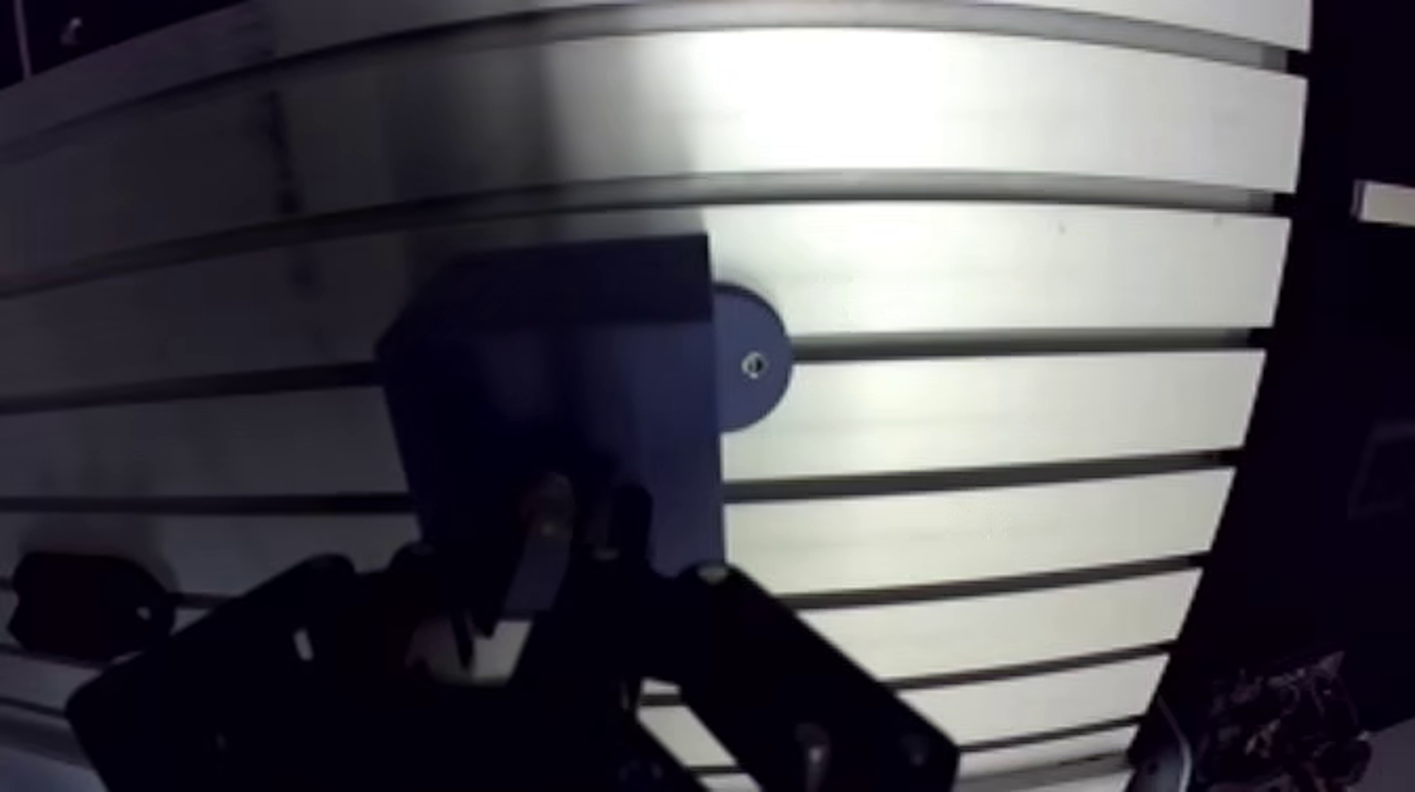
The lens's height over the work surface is 0.223 m.
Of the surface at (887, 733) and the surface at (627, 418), the surface at (887, 733) is higher.
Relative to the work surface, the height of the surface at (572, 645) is 0.144 m.
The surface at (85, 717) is 0.167 m above the work surface.
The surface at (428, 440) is 0.069 m above the work surface.
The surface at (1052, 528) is 0.000 m above the work surface.
